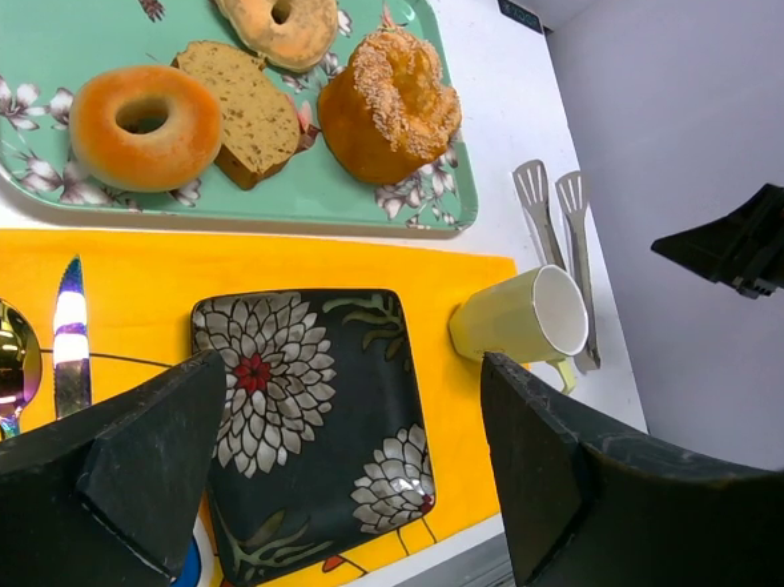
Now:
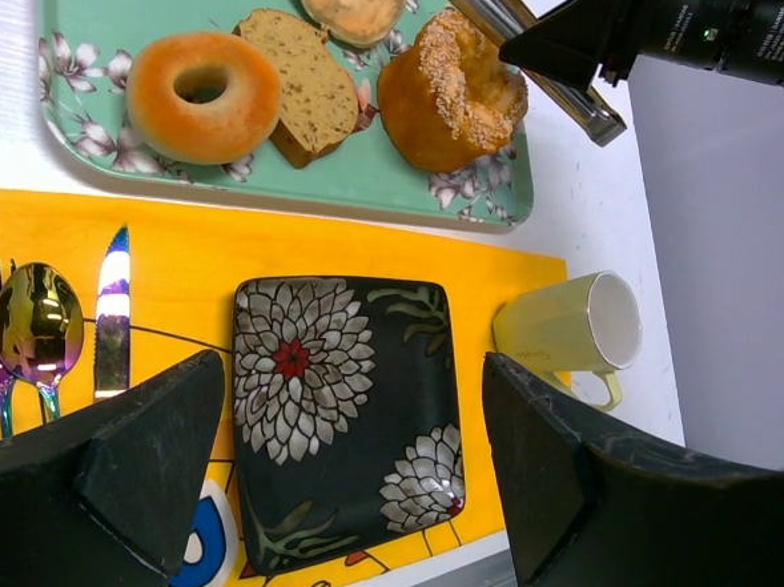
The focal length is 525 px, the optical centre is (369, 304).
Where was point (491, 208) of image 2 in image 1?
[438, 215]
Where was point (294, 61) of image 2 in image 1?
[233, 89]
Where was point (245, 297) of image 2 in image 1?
[201, 316]
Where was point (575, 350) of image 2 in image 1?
[527, 342]
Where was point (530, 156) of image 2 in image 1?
[471, 163]
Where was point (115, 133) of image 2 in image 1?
[60, 168]
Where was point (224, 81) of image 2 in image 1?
[165, 112]
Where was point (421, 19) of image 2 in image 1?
[354, 41]
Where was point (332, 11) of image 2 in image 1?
[267, 39]
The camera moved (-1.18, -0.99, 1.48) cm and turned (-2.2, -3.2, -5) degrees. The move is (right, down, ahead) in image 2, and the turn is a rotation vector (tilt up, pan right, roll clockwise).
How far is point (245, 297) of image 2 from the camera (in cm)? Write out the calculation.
Match in image 1: (201, 316)
Lens distortion: small
With the camera's turn undone = (201, 316) rotated by (2.2, 3.2, 5) degrees = (233, 283)
Parallax in y = 283 - 297 = -14 px
Pixels from centre = 283 - 304 = -21 px
Depth = (focal length * move down - pixels from centre * move ahead) / parallax = (525 * (-0.99) - (-21) * 1.48) / (-14) = (-519.75 - (-31.08)) / (-14) = -488.67 / (-14) = 34.9 cm
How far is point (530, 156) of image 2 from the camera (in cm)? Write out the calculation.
Match in image 1: (471, 163)
Lens distortion: small
With the camera's turn undone = (471, 163) rotated by (2.2, 3.2, 5) degrees = (516, 150)
Parallax in x = 516 - 530 = -14 px
Pixels from centre = 516 - 369 = 147 px
Depth = (focal length * move right - pixels from centre * move ahead) / parallax = (525 * (-1.18) - 147 * 1.48) / (-14) = (-619.5 - 217.56) / (-14) = -837.06 / (-14) = 59.8 cm
